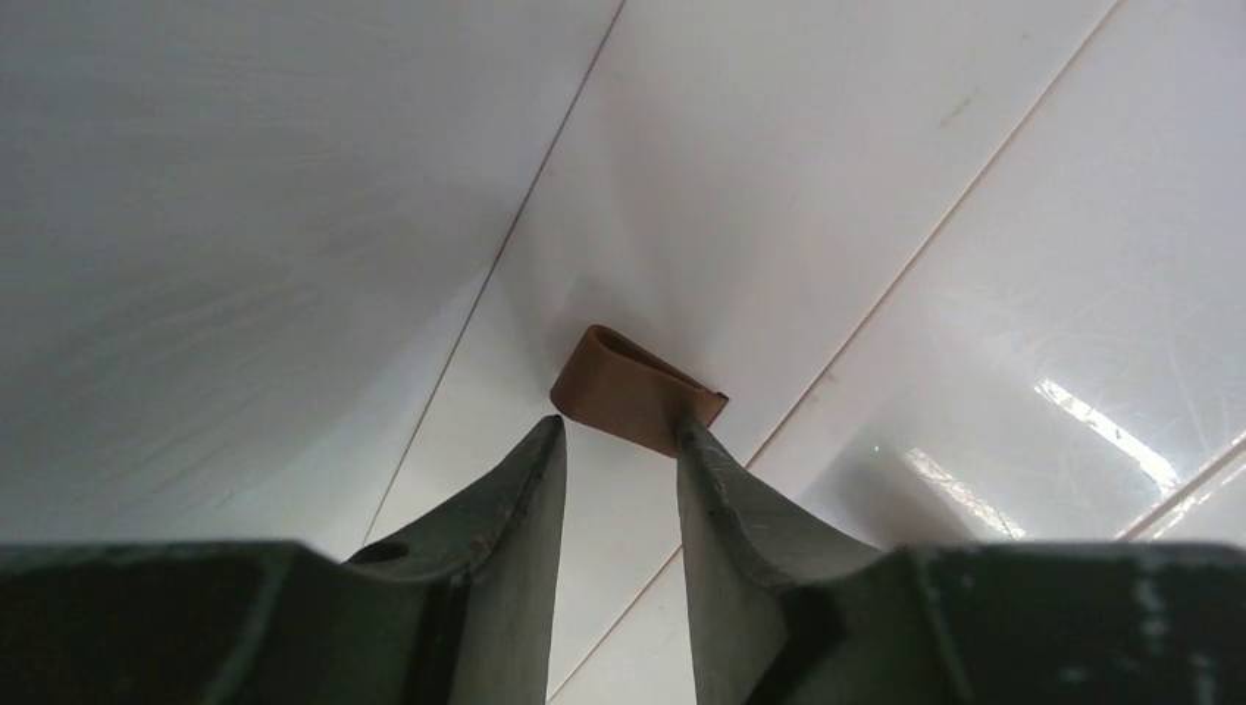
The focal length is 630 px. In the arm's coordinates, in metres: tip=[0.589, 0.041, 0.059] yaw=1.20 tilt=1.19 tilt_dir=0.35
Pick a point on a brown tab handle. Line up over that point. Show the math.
Brown tab handle: at (631, 384)
Spot straight below the gripper: (619, 430)
Gap right in the picture ≈ 0.011 m
Gap up in the picture ≈ 0.005 m
Picture right, in the arm's axes = (cos(yaw), sin(yaw)) = (cos(1.20), sin(1.20)) = (0.362, 0.932)
Picture up, in the arm's axes = (-sin(yaw), cos(yaw)) = (-0.932, 0.362)
Move = gap right × picture right + gap up × picture up = 0.011 × (0.362, 0.932) + 0.005 × (-0.932, 0.362) = (-0.001, 0.012) m
New position = tip + move = (0.589, 0.041) + (-0.001, 0.012) = (0.588, 0.053) m
Length of the move = √((-0.001)² + 0.012²) = 0.012 m
Lined up before moving (within 0.02 m)? 0.012 < 0.02, so yes
